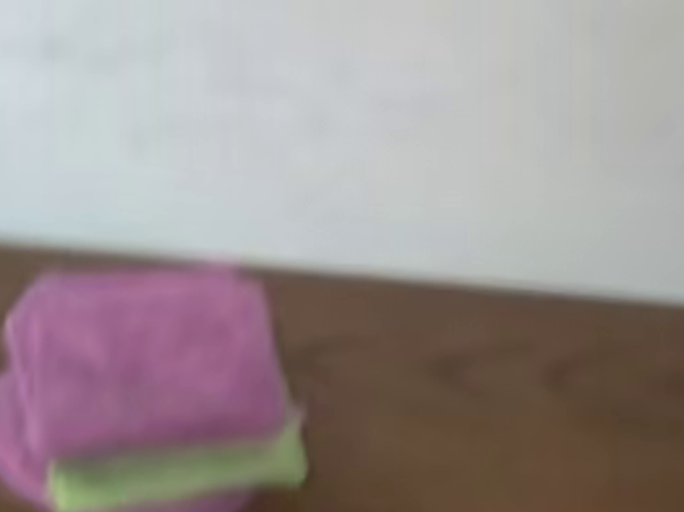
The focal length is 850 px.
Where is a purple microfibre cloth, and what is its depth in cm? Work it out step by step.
Pixel: (142, 348)
Edge pixels: (13, 374), (272, 340)
Apparent span = √((272 - 13)² + (374 - 340)²) = 261 px
Actual span ≈ 14.7 cm
Depth = focal length · actual span / apparent span = 850 · 14.7 / 261 = 47.9 cm
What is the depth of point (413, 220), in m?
0.742
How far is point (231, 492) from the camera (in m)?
0.523
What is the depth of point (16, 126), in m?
0.633
